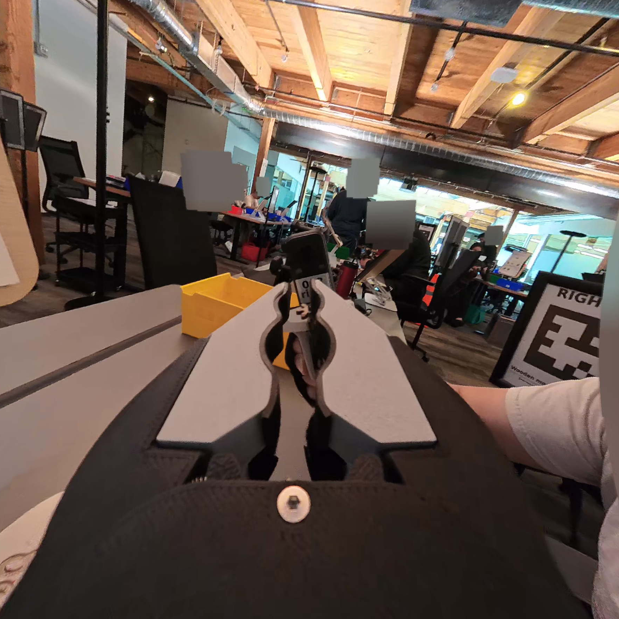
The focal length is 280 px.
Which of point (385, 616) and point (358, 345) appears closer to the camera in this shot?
point (385, 616)

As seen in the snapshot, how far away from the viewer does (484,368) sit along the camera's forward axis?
2.997 metres

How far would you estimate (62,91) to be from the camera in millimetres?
3869

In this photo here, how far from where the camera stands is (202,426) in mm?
67

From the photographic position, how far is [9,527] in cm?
21.0

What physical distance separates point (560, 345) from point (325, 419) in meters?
0.810

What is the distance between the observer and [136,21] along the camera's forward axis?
405.6 centimetres

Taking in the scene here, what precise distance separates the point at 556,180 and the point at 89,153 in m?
7.898

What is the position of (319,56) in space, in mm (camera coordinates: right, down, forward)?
(140, -3856, 4289)

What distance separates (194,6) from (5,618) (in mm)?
5928

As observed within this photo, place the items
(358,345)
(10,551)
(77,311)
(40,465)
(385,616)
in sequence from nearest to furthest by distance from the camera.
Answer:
(385,616), (358,345), (10,551), (40,465), (77,311)

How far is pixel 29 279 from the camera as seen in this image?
322 millimetres

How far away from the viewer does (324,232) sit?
8.860 ft

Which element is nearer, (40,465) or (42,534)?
(42,534)

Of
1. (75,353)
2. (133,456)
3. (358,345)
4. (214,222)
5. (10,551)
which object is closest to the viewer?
(133,456)

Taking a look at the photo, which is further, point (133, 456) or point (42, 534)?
point (42, 534)

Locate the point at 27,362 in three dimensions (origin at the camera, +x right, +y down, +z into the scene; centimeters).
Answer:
(-40.7, 7.6, 39.4)

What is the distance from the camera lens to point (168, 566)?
0.140 ft

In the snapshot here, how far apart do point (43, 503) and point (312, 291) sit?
0.301m

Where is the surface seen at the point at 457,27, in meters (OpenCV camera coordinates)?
(1.342, -2.576, 2.602)

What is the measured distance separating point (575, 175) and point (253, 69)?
5853mm

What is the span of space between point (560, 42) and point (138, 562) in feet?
13.392

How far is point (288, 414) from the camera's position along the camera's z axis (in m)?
0.442
